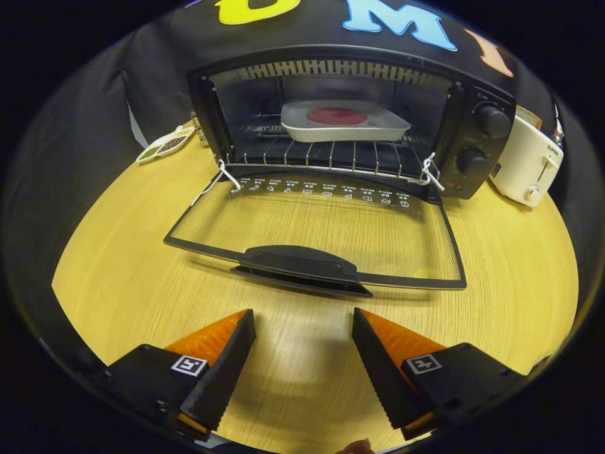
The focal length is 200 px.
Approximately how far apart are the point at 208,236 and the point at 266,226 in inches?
2.61

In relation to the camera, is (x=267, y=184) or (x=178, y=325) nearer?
(x=178, y=325)

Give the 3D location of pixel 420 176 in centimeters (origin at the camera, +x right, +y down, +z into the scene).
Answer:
(12.4, -6.2, 18.3)

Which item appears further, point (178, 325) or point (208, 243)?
point (208, 243)

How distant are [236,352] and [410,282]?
123 mm

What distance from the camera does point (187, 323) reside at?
140 mm

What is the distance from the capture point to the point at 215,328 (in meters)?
0.11

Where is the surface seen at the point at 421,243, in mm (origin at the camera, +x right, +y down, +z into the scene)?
(117, 18, 174)

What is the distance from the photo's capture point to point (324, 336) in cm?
13.1

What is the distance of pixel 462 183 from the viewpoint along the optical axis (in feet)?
0.58

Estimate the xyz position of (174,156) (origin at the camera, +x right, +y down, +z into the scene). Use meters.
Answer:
(-0.275, -0.174, 0.347)

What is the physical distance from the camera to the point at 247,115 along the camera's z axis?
0.23 meters

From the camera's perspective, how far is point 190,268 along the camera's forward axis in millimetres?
178

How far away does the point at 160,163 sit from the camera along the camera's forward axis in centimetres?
34.2

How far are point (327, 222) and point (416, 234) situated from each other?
0.304 ft

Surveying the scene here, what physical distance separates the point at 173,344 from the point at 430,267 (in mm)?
211

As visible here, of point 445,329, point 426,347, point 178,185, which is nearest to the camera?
point 426,347

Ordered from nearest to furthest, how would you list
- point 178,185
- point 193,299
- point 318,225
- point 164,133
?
point 193,299 → point 318,225 → point 178,185 → point 164,133

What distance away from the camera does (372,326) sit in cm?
10.9

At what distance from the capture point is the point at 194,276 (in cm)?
17.1

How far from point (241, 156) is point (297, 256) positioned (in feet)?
0.54

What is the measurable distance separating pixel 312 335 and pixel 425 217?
0.18 meters
